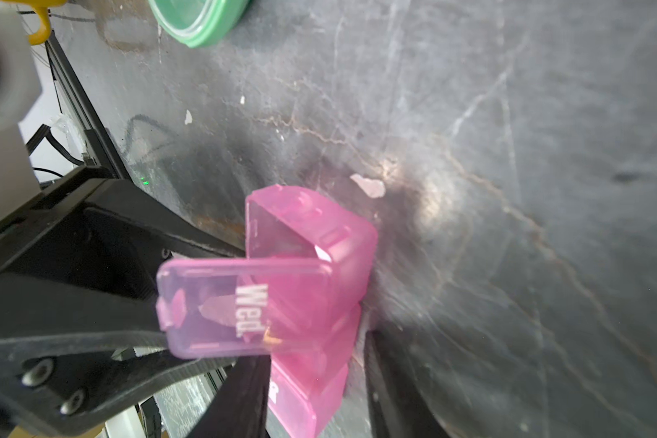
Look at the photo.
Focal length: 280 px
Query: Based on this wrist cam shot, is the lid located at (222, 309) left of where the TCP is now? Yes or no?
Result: Yes.
